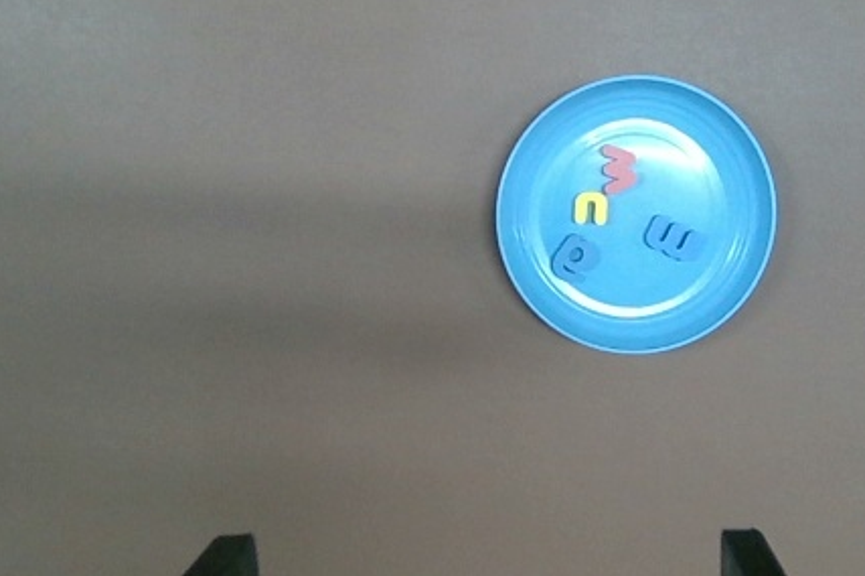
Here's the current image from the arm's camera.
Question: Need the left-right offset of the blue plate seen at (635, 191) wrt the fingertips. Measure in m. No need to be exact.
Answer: Right: 0.08 metres.

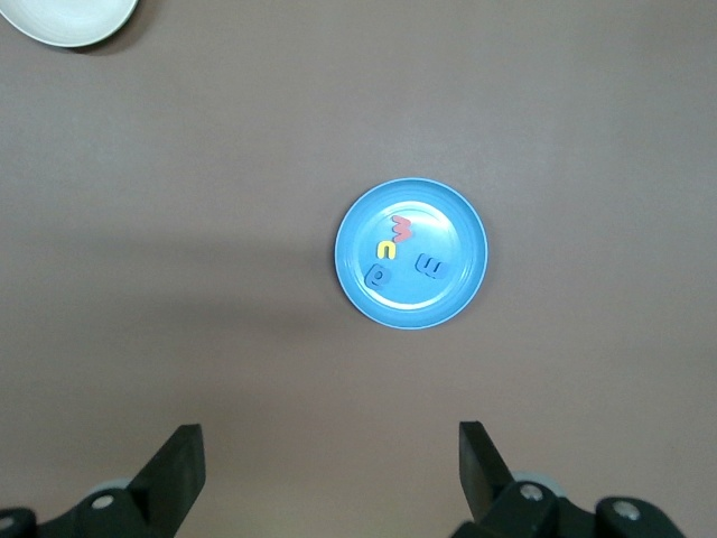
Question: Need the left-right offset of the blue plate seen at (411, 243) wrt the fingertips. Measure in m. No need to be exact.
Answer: Right: 0.08 metres.

